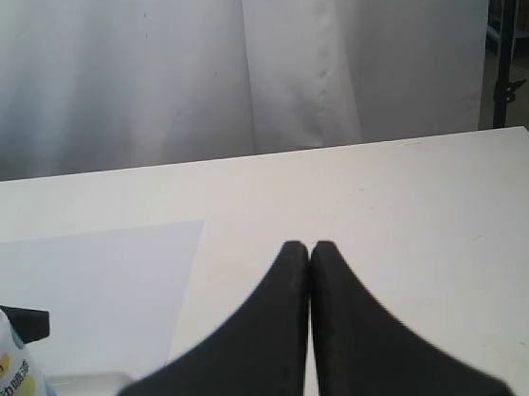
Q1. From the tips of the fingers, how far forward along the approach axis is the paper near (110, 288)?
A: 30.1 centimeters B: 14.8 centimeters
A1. A: 30.1 centimeters

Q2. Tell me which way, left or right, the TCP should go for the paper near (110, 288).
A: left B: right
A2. A: left

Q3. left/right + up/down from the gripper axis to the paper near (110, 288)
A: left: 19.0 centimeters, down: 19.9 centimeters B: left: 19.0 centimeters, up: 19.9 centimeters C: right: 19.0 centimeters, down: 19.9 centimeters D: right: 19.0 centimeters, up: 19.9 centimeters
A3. A: left: 19.0 centimeters, down: 19.9 centimeters

